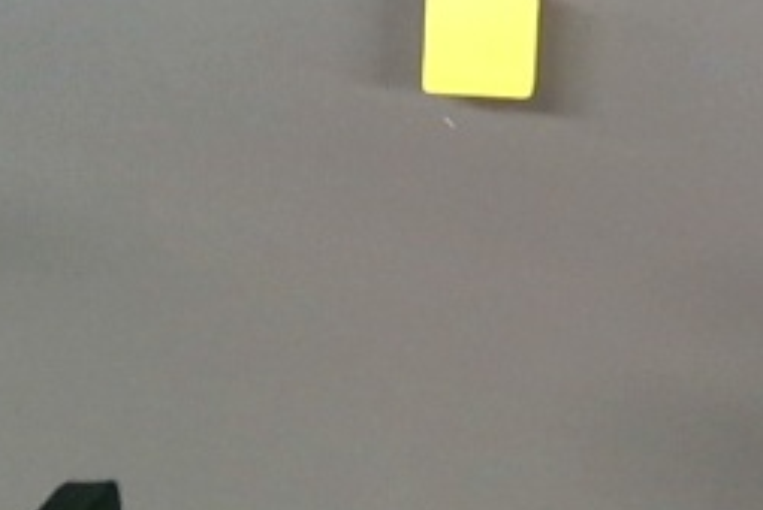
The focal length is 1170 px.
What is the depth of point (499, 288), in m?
0.582
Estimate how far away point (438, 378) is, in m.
0.587
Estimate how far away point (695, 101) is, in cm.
57.0
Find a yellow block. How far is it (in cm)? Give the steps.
Position in the image: (481, 28)
Edge pixels: (427, 38), (535, 43)
Size in pixels = √((535 - 427)² + (43 - 38)²) = 108 px
Actual size ≈ 4.8 cm
Depth = focal length × actual size / size in pixels = 1170 × 4.8 / 108 = 52.0 cm
